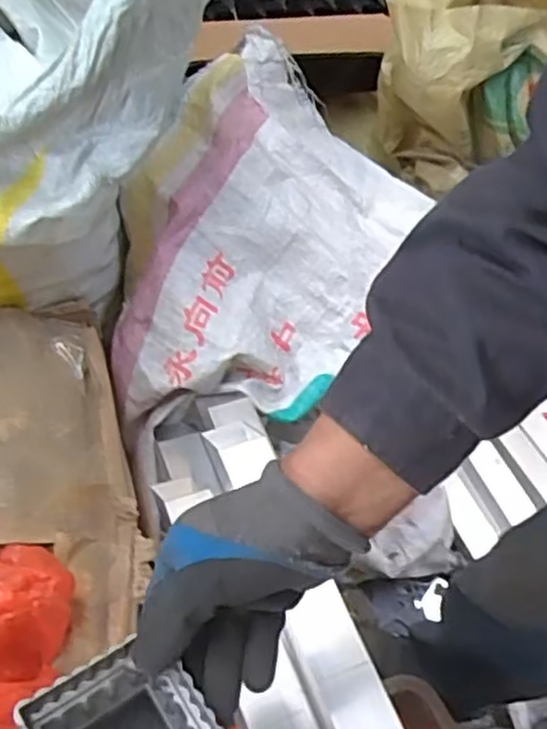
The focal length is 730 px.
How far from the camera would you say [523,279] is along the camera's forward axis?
37.6 cm

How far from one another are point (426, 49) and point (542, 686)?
75.2 cm

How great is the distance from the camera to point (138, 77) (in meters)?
0.62

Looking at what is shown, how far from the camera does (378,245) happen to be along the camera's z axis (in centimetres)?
91.1

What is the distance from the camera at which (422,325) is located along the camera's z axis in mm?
393

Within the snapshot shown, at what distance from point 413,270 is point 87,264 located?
483 mm

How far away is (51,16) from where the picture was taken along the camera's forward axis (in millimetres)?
746

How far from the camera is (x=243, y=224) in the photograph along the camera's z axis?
832 millimetres

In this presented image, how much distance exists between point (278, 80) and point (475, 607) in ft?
2.22

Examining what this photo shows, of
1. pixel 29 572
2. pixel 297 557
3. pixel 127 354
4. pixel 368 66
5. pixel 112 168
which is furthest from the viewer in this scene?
pixel 368 66

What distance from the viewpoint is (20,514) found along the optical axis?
66.6 cm

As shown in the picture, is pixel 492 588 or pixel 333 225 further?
pixel 333 225

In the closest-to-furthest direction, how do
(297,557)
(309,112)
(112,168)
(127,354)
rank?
1. (297,557)
2. (112,168)
3. (127,354)
4. (309,112)

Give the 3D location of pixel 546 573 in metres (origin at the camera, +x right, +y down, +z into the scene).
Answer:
(0.232, 0.178, 0.652)

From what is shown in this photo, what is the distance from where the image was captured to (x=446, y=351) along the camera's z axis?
379 millimetres

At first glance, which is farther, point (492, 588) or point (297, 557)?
point (492, 588)

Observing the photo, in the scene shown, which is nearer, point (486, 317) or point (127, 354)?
point (486, 317)

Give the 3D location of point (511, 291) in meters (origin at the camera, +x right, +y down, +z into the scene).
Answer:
(0.119, -0.038, 0.377)

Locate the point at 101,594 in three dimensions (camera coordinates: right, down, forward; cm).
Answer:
(-15.6, 20.6, 65.2)

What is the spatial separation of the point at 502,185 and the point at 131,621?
17.91 inches

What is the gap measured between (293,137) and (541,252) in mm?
613

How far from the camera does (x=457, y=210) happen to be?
1.315 ft

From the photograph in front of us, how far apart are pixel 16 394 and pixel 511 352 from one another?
0.51 m
